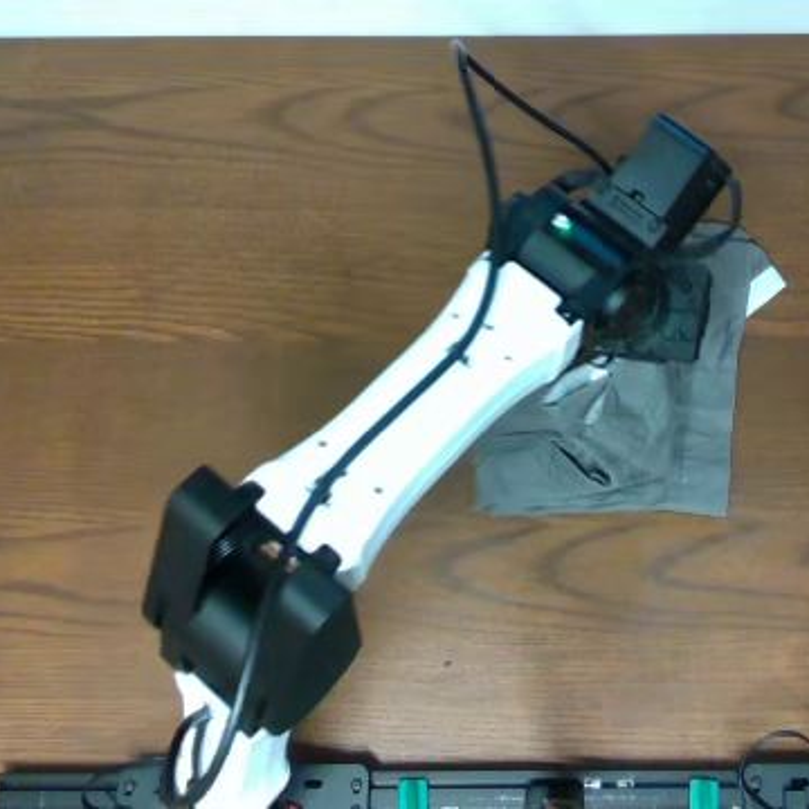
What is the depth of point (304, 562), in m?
0.437
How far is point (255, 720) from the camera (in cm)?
49.1
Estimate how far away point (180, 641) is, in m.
0.493
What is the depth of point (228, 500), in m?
0.447
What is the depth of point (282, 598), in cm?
43.2
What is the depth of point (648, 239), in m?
0.571
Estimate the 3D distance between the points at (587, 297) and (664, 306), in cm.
17.0
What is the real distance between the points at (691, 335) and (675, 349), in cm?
1.4
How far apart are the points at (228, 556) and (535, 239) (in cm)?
22.0
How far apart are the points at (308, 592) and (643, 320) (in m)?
0.303
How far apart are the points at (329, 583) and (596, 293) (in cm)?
19.4
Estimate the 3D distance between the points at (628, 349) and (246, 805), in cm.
38.6
